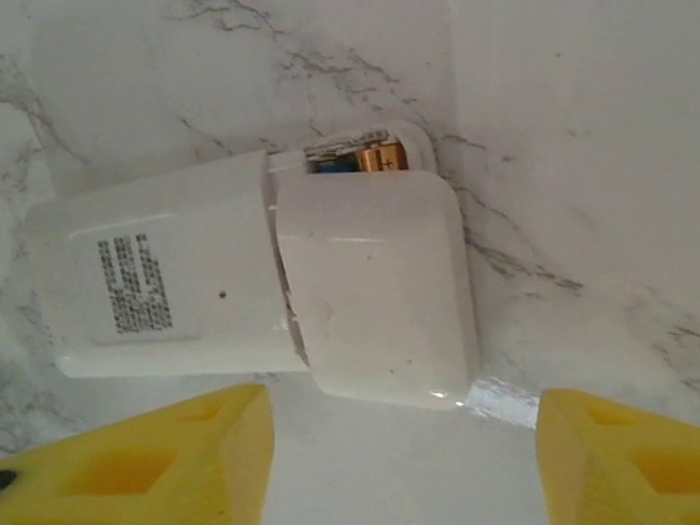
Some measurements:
To fit around the white plastic battery cover at (370,243), the fingers should spread 40 millimetres.
Along the camera's viewing axis, the white plastic battery cover at (370,243) is 118 millimetres out.
